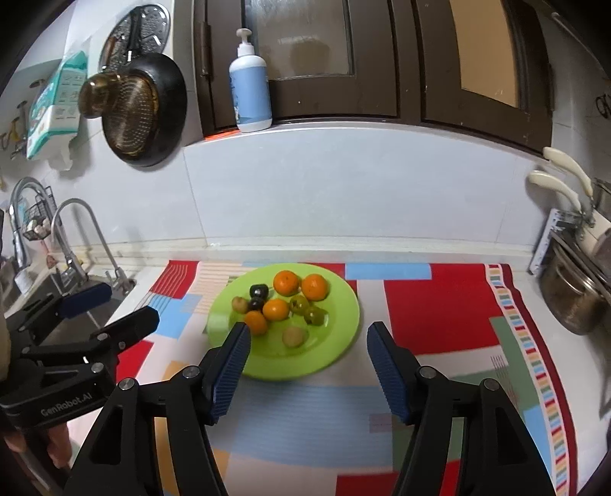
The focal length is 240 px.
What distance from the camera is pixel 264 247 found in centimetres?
42.7

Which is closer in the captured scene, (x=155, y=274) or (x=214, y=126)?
(x=214, y=126)

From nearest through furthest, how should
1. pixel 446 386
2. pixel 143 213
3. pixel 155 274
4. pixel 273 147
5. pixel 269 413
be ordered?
pixel 446 386 → pixel 269 413 → pixel 273 147 → pixel 143 213 → pixel 155 274

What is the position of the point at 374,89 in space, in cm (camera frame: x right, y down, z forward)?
(10.9, -29.1, 30.4)

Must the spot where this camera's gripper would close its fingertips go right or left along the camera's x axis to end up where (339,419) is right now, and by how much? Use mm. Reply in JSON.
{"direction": "right", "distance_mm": 32}

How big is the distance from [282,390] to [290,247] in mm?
248

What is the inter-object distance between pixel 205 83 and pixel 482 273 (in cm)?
63.7

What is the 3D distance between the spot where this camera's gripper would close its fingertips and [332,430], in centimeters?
16.0

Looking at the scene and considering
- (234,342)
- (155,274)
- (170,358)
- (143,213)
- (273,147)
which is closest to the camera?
(234,342)

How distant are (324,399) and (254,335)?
127 mm

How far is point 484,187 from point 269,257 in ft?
1.359

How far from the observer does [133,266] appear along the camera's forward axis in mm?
483

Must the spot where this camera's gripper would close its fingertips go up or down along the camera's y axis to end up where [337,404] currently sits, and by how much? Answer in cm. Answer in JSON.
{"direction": "down", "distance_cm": 12.2}

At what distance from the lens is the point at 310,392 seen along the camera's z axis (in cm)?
24.2

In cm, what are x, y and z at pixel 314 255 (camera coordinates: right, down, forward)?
(1.0, -1.2, 41.5)

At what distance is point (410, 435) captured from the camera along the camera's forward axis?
0.599ft

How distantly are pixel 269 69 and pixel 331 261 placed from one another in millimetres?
377

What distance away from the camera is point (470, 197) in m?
0.326

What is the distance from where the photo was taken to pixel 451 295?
0.340 m

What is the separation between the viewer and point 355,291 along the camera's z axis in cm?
37.6

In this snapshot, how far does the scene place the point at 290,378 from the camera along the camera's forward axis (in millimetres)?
242

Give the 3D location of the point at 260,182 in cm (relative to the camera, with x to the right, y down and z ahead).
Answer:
(-7.9, -13.0, 36.3)

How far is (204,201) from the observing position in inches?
15.42

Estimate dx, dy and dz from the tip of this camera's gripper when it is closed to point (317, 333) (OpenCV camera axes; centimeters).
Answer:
(1.0, 5.8, 17.6)

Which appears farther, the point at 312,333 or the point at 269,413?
the point at 312,333

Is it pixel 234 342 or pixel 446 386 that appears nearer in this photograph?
pixel 446 386

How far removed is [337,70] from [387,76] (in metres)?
0.087
